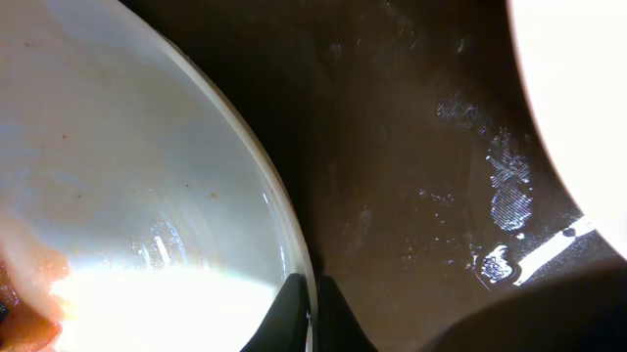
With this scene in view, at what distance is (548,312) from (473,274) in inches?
1.00

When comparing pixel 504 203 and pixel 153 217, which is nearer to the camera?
pixel 504 203

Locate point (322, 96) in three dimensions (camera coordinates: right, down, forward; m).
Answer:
(0.003, -0.019, 0.079)

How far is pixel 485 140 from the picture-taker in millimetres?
76

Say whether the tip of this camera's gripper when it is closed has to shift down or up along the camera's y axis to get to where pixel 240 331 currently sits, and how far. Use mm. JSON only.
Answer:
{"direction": "down", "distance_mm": 26}

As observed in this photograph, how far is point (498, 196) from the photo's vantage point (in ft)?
0.265

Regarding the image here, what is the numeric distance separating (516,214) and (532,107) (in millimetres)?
28

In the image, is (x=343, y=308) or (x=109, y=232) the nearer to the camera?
(x=343, y=308)

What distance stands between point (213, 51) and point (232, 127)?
0.021 meters

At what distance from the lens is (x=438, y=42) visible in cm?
6.9

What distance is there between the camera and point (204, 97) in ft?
0.289

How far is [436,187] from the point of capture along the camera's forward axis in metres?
0.083

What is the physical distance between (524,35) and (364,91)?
34 mm

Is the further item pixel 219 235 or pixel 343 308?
pixel 219 235

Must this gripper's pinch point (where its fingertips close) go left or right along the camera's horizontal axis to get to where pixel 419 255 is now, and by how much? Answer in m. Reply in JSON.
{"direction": "right", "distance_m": 0.032}

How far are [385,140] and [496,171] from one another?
28 millimetres

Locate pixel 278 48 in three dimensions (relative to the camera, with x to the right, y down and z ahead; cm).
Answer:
(-0.8, -3.0, 7.6)

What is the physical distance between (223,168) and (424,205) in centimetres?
5.9

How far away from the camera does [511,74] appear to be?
0.069m

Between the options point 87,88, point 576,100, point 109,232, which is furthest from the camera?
point 109,232

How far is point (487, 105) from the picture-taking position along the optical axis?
0.073 metres

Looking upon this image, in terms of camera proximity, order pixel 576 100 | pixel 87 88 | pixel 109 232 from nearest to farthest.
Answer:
1. pixel 576 100
2. pixel 87 88
3. pixel 109 232

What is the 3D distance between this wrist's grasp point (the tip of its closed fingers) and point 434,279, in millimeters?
38

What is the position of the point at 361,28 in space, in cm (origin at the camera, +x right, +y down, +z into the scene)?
(1.2, -3.3, 7.1)

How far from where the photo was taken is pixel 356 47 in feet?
0.239

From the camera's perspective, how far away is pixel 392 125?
3.09 inches

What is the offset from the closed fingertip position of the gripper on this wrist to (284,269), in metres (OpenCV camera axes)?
(-0.009, -0.003, 0.011)
